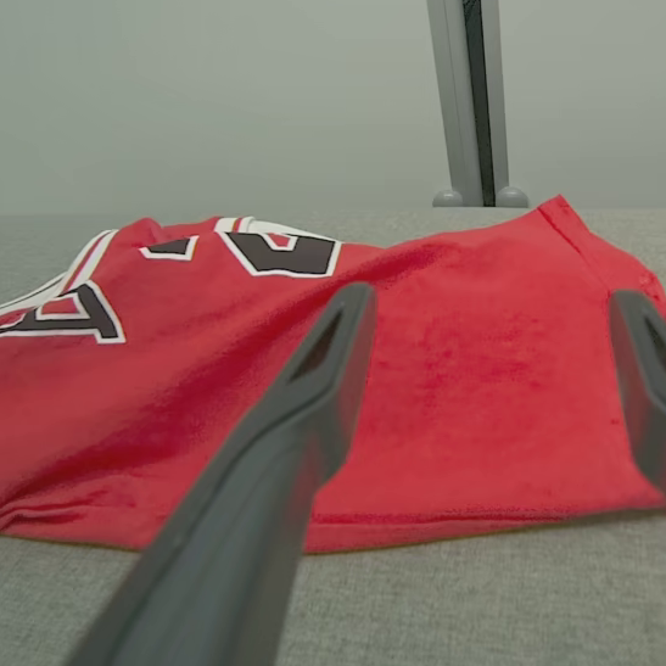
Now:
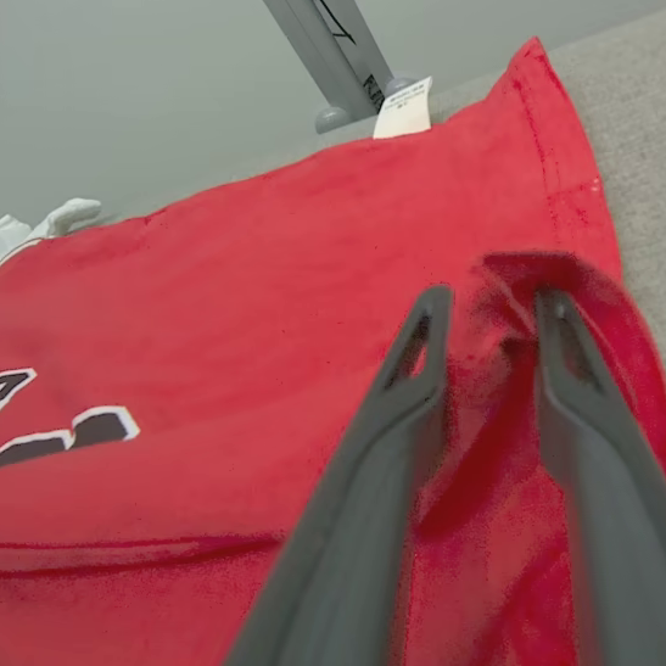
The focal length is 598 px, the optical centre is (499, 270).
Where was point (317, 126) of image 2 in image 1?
[434, 200]
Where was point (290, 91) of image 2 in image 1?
[427, 168]
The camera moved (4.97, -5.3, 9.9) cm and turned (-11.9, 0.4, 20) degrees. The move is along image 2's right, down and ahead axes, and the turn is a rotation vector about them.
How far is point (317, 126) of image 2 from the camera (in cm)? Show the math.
Match in image 1: (434, 200)
Lens distortion: small
With the camera's turn undone = (434, 200) rotated by (11.9, -0.4, -20) degrees = (384, 101)
Disparity in x = 384 - 317 = 67 px
Pixels from centre = 384 - 499 = -115 px
Depth = (focal length · move right - pixels from centre · move ahead) / disparity = (598 · 4.97 - (-115) · 9.9) / 67 = (2972.06 - (-1138.5)) / 67 = 4110.56 / 67 = 61.4 cm
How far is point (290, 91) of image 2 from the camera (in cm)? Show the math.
Match in image 1: (427, 168)
Lens distortion: small
With the camera's turn undone = (427, 168) rotated by (11.9, -0.4, -20) degrees = (364, 70)
Disparity in x = 364 - 290 = 74 px
Pixels from centre = 364 - 499 = -135 px
Depth = (focal length · move right - pixels from centre · move ahead) / disparity = (598 · 4.97 - (-135) · 9.9) / 74 = (2972.06 - (-1336.5)) / 74 = 4308.56 / 74 = 58.2 cm
